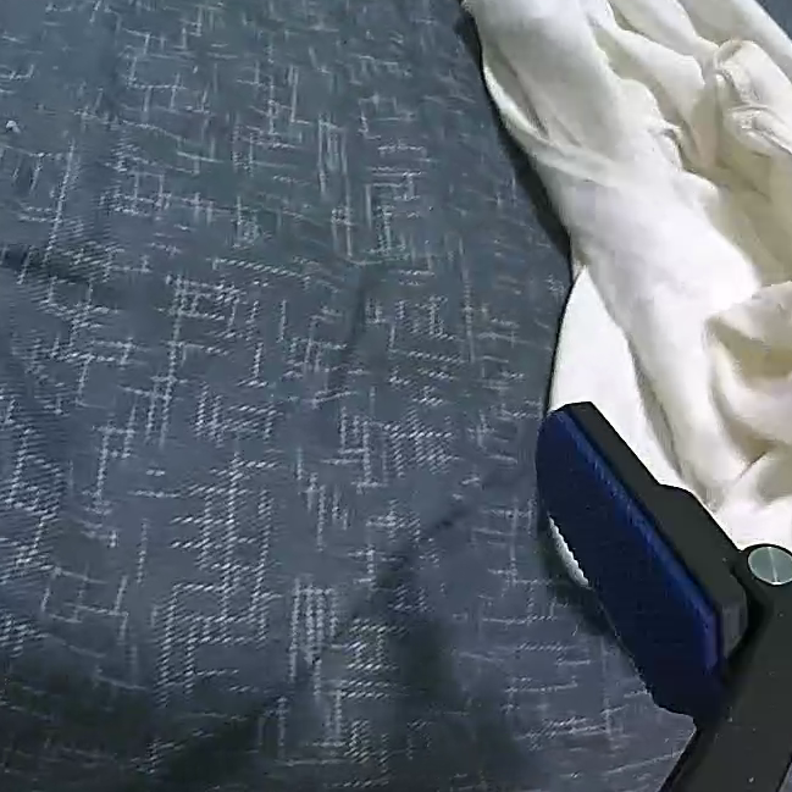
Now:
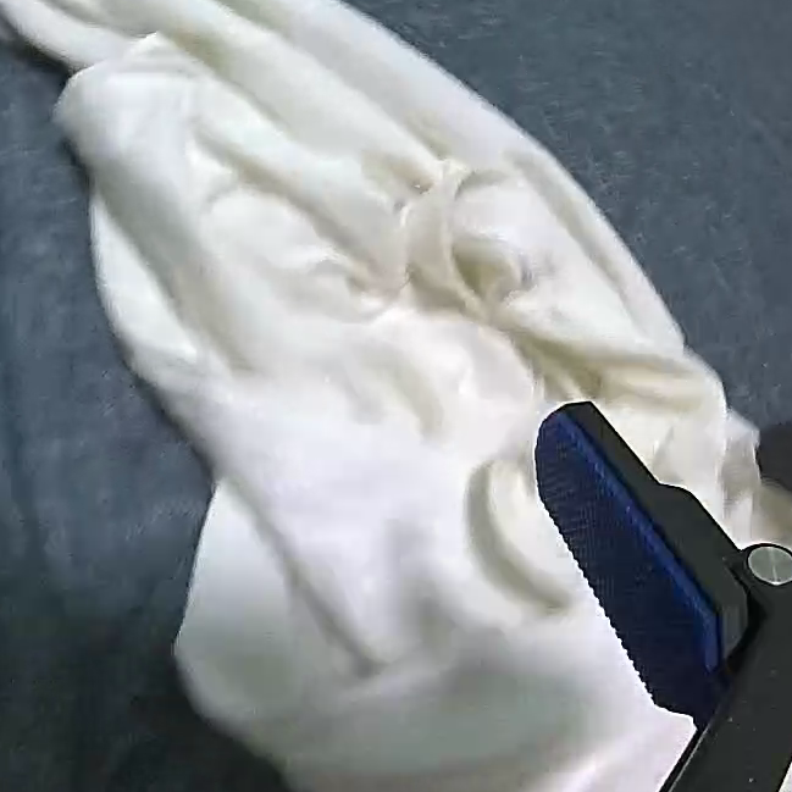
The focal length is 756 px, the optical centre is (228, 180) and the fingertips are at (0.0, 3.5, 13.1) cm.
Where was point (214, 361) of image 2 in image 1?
[605, 162]
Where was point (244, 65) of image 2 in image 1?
out of view
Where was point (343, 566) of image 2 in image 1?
[684, 331]
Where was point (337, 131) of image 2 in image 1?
[672, 33]
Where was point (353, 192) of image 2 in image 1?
[690, 75]
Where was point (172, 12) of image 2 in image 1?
out of view
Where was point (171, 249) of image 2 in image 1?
[565, 93]
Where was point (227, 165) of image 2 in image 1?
[603, 48]
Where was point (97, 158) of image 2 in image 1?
[515, 21]
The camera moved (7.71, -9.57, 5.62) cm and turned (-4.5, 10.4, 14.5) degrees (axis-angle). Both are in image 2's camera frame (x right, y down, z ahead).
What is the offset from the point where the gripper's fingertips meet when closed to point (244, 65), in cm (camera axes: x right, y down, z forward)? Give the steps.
Match in image 1: out of view, so can't triangulate
Estimated depth ≈ 22.7 cm
Right of the camera = (x - centre x) · depth / focal length = (244 - 228) · 22.7 / 756 = 0.5 cm
Down from the camera = (y - centre y) · depth / focal length = (65 - 180) · 22.7 / 756 = -3.5 cm
From the fingertips = (right, down, depth) - fingertips = (0.5, -3.5, 22.7) - (0.0, 3.5, 13.1) = (0.5, -7.0, 9.6) cm
Between the fingers? no
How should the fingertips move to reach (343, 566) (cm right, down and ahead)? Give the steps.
Match in image 1: (684, 331)
Lens distortion: too large to triangulate
Estimated depth ≈ 17.5 cm
Right of the camera ≈ 3.0 cm
Down from the camera ≈ 10.0 cm
From the fingertips = (right, down, depth) - fingertips = (3.0, 10.0, 17.5) - (0.0, 3.5, 13.1) = (3.0, 6.5, 4.4) cm
Between the fingers? no
